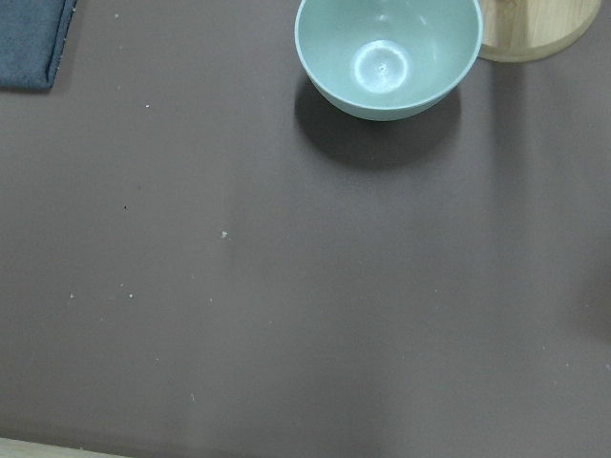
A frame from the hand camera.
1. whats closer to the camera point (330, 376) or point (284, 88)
point (330, 376)
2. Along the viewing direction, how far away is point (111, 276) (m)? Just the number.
0.357
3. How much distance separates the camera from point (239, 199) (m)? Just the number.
0.361
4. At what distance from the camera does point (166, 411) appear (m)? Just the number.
0.330
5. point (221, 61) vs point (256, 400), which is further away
point (221, 61)
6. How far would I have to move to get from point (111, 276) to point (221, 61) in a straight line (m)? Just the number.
0.207
